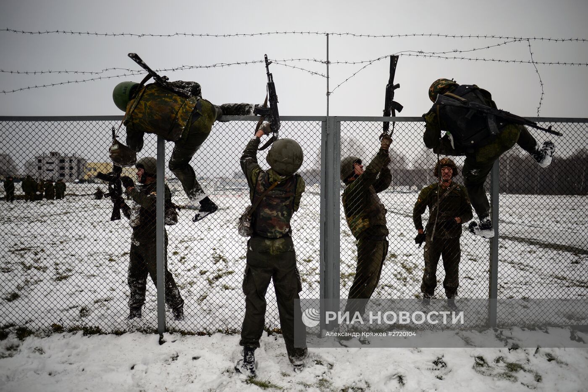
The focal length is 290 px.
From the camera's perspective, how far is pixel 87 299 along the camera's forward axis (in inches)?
168

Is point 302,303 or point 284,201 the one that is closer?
point 284,201

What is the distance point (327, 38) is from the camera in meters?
3.24

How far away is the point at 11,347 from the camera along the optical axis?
3.14 meters

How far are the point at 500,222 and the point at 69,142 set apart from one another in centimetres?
1334

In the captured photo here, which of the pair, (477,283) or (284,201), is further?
(477,283)

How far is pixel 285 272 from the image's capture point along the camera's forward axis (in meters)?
2.80

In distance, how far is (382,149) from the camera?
121 inches

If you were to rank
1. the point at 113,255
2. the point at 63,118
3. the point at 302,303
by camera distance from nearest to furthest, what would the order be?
the point at 63,118 → the point at 302,303 → the point at 113,255

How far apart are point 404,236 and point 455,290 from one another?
469 centimetres

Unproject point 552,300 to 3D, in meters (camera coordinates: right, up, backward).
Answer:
(3.83, -1.55, -4.35)

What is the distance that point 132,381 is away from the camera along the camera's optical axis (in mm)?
2693

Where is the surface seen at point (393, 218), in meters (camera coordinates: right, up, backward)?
(3.96, -0.91, -11.68)

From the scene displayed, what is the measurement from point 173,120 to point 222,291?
110 inches

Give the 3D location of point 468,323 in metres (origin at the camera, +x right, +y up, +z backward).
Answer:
(2.22, -1.62, -3.72)

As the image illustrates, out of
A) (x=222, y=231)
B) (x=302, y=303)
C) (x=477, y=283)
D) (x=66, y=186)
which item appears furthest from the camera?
(x=66, y=186)

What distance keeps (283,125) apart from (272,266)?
1614 mm

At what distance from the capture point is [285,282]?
2809 mm

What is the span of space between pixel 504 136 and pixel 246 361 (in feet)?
10.9

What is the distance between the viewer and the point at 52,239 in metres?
7.84

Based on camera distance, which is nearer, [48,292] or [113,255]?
[48,292]

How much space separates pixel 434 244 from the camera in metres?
4.00

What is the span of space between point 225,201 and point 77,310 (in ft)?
7.94
